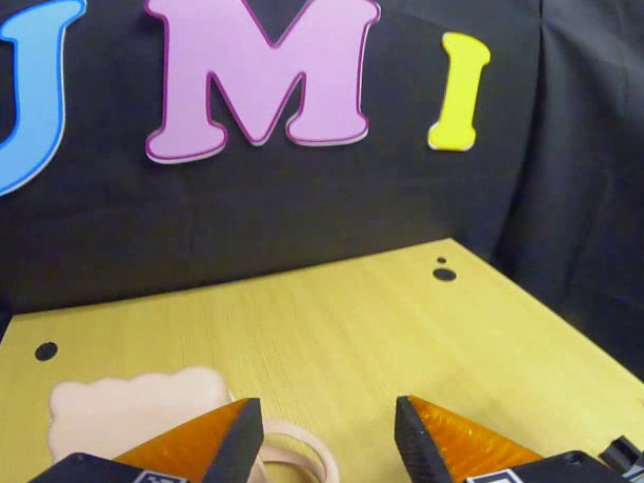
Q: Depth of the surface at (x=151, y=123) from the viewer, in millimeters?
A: The camera is 400 millimeters from the surface at (x=151, y=123).
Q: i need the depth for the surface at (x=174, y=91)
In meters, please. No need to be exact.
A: Looks like 0.38 meters.
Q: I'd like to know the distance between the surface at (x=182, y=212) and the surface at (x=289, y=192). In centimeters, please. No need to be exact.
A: ~18 centimeters
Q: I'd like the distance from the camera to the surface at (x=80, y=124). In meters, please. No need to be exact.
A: Around 0.35 meters.
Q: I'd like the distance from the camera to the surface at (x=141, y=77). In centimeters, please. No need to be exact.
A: It's about 35 centimeters away.
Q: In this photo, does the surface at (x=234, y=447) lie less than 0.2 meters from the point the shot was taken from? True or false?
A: True.
